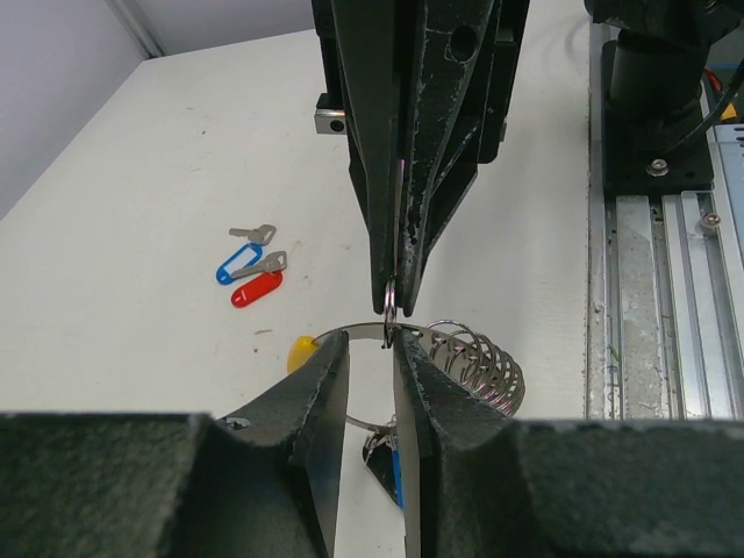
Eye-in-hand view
Measured against the claw, the red tag near (264, 284) lies left.
Seen from the camera, the red tag near (264, 284) lies at a depth of 38.7 centimetres.
To bring the tool in line with the blue tag near (249, 255), nudge it left.
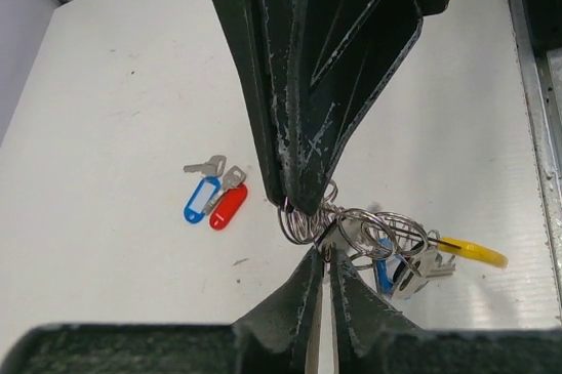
Measured against the claw, the blue-tagged key near (208, 187) lies left.
Seen from the camera, the blue-tagged key near (208, 187) lies at a depth of 38.2 centimetres.
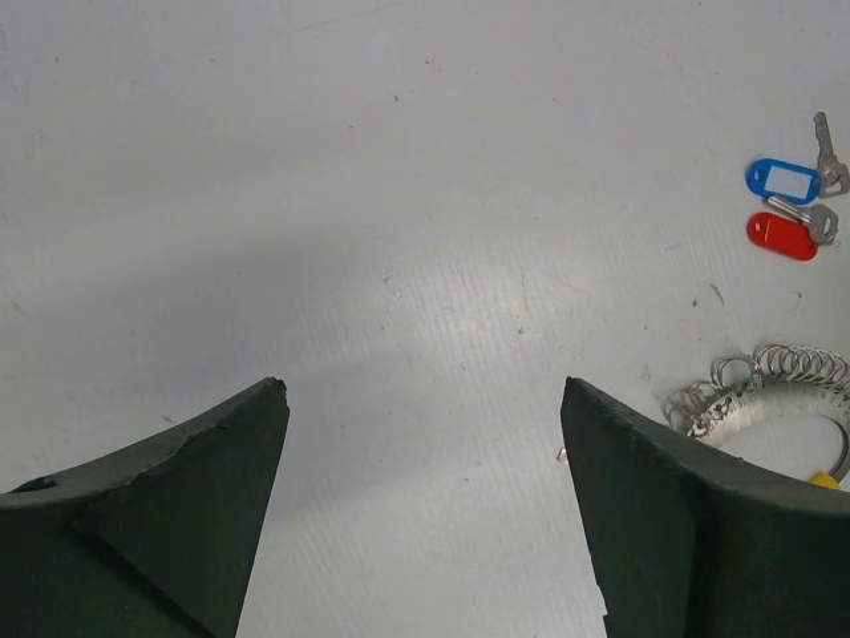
Measured against the claw, the blue-tagged key lies right.
Seen from the camera, the red tag lies at a depth of 31.5 centimetres.
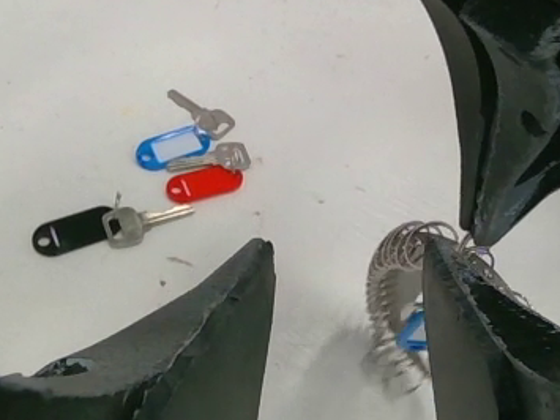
Measured against the claw, the red tag lies left.
Seen from the camera, the red tag lies at a depth of 39.1 centimetres.
